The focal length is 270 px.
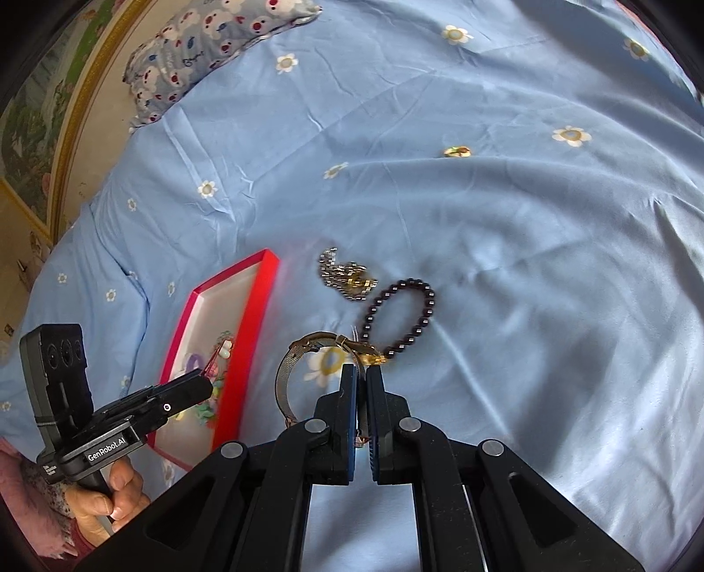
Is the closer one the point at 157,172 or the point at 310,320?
the point at 310,320

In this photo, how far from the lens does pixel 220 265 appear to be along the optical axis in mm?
532

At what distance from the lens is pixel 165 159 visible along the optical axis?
0.471m

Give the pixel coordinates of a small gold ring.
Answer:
(456, 152)

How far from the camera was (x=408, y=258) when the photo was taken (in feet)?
0.723

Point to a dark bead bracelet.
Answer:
(401,317)

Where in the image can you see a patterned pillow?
[211,49]

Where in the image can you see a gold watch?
[299,370]

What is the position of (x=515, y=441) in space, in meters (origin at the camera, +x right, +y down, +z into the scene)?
(0.078, 0.069, 0.105)

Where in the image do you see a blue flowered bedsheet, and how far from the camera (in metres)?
[528,242], 0.159 metres

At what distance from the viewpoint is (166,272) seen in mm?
664

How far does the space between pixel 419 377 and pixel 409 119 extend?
1.214 feet

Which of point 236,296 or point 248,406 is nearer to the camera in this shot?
point 248,406

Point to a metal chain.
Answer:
(348,275)

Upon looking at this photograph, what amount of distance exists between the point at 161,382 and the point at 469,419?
429 millimetres

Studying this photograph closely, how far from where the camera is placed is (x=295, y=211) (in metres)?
0.390

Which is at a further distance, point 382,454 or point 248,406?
point 248,406

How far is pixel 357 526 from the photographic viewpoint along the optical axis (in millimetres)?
115

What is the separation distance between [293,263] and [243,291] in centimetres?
9.8

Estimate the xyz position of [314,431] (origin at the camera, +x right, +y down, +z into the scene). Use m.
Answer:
(-0.014, 0.041, 0.078)

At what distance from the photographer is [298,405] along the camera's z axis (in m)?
0.203

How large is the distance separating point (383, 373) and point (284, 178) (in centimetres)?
43.5

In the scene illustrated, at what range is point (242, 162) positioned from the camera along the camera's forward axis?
0.486m
